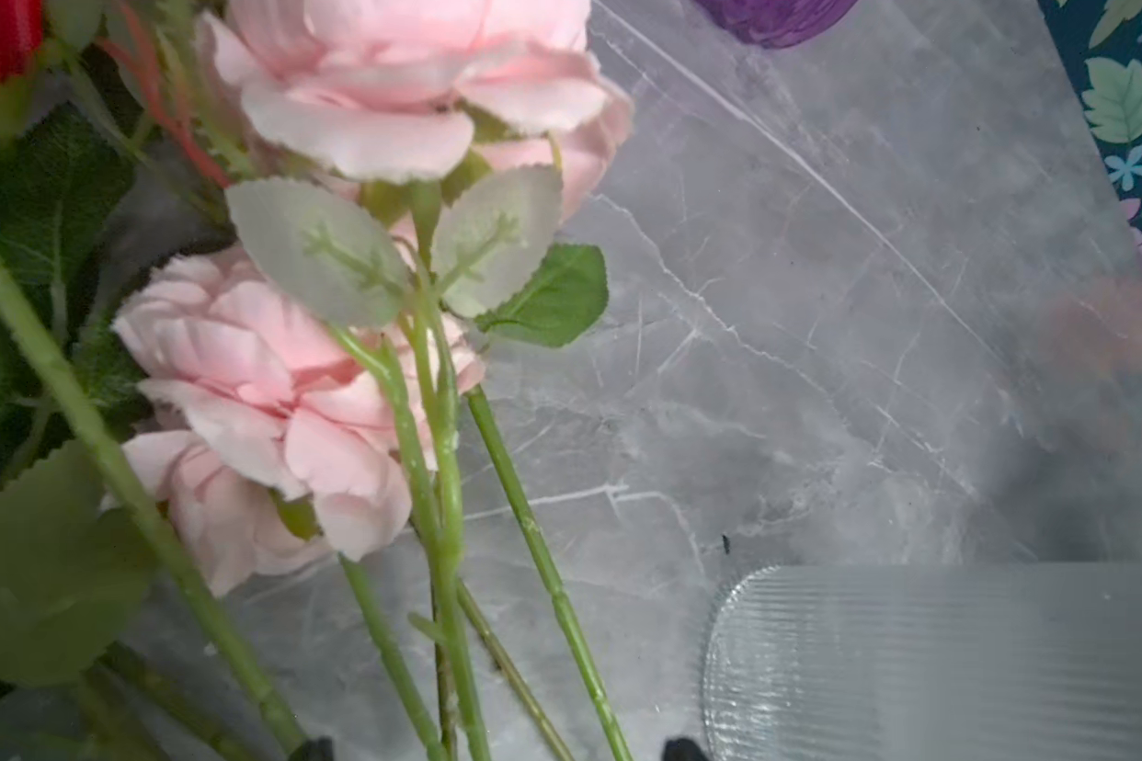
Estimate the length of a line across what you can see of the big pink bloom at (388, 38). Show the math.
True size ≈ 6.1 cm
Edges: (201, 22), (593, 57)
Size in the image = √((593 − 201)² + (57 − 22)²) = 394 px
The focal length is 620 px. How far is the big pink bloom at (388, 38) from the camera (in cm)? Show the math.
Depth = focal length × true size ÷ size in the image = 620 × 6.1 ÷ 394 = 9.6 cm
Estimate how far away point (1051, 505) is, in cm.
33.3
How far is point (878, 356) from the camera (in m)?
0.29
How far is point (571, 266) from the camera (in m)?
0.19
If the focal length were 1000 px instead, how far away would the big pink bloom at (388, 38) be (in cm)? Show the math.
Depth = focal length × true size ÷ size in the image = 1000 × 6.1 ÷ 394 = 15.5 cm
